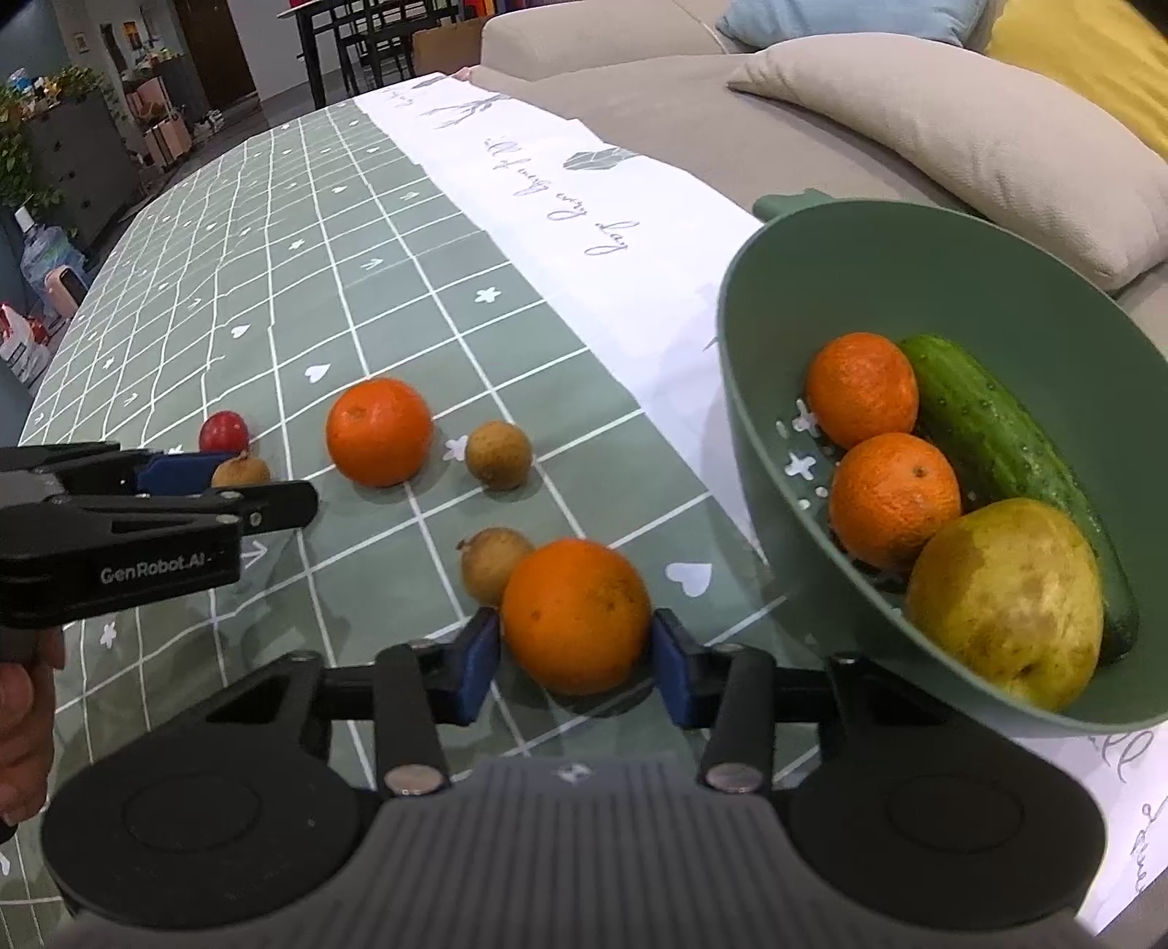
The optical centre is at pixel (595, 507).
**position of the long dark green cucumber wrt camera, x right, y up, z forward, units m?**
(0.143, 0.014, 0.145)

